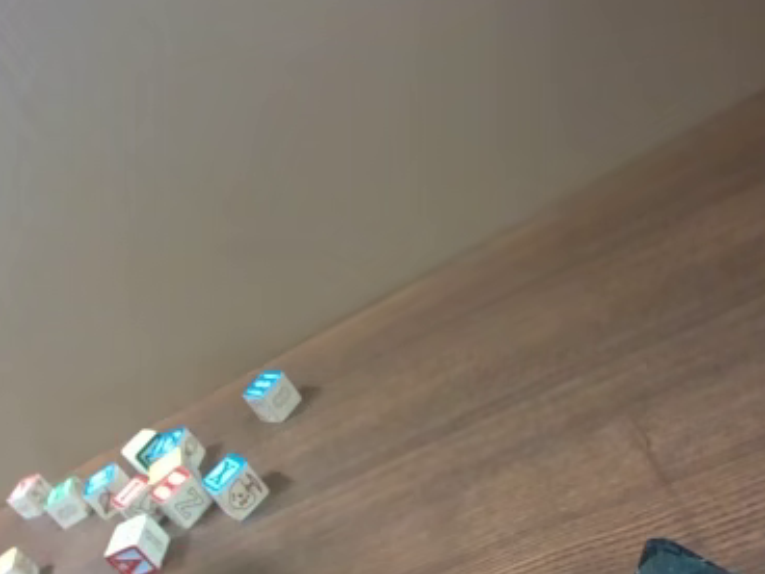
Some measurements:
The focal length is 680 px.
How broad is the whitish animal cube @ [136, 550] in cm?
A gripper closing on the whitish animal cube @ [136, 550] needs an opening of about 4.0 cm.
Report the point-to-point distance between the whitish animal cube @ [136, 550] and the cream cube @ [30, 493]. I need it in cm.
The distance from the whitish animal cube @ [136, 550] to the cream cube @ [30, 493] is 25.5 cm.
